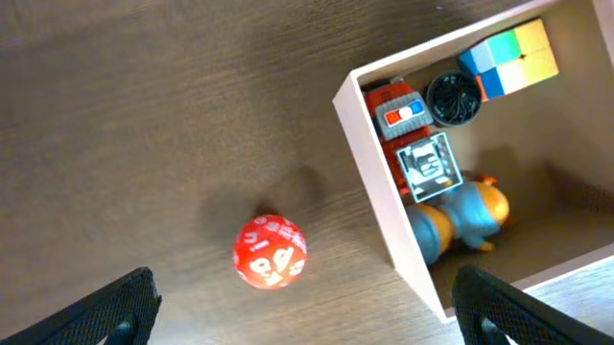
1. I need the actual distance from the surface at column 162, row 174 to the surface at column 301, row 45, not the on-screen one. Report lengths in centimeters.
Around 18.9 centimeters, point to point.
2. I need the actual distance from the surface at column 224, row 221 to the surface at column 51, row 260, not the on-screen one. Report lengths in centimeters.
Around 17.9 centimeters, point to point.
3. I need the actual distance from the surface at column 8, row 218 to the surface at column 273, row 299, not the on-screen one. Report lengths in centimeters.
Around 27.7 centimeters, point to point.
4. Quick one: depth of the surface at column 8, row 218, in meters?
Roughly 0.308 meters from the viewpoint.
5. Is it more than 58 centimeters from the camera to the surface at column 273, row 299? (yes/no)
no
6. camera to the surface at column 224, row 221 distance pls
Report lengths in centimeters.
Roughly 31.4 centimeters.
